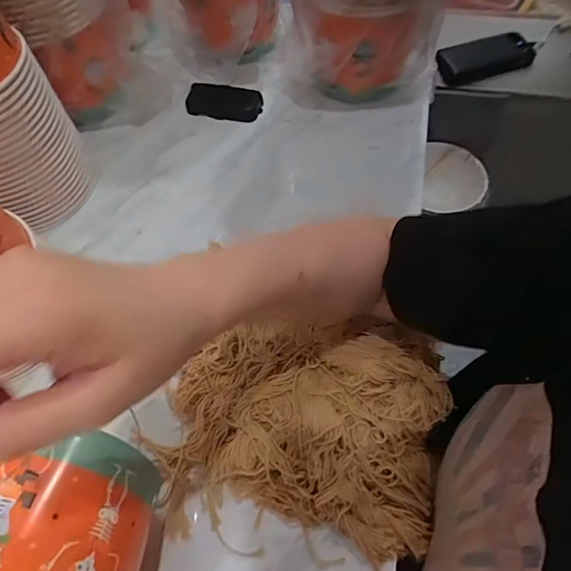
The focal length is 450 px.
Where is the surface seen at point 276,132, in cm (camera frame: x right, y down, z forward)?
(-1.3, -21.1, 61.4)

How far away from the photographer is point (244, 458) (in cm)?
38.8

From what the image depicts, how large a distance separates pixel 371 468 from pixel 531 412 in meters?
0.140

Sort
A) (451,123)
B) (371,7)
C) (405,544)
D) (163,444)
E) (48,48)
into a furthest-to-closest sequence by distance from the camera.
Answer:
(451,123) > (371,7) > (48,48) > (163,444) > (405,544)

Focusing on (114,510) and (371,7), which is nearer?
(114,510)

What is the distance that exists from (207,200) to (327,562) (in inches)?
16.33

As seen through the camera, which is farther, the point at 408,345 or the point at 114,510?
the point at 408,345

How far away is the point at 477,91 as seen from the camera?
0.748 meters

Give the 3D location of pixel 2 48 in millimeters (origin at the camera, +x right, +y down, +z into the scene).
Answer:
(-265, -223, 420)

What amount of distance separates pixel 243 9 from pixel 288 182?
228 millimetres

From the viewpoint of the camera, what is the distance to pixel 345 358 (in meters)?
0.410

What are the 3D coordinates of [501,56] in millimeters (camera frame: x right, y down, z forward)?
(365, -387, 756)

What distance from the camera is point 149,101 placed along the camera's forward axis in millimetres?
652

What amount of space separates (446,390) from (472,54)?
617 millimetres

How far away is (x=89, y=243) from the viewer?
524mm

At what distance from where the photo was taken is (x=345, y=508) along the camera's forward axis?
1.220ft

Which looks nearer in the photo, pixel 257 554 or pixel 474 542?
pixel 474 542

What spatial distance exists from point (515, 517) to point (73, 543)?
0.870ft

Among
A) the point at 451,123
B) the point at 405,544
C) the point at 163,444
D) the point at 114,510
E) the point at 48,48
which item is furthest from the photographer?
the point at 451,123

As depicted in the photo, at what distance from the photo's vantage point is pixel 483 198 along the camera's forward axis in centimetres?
77.1

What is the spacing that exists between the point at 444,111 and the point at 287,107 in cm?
28.9

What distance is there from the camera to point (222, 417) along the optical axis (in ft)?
1.312

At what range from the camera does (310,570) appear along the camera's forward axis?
36.8 centimetres
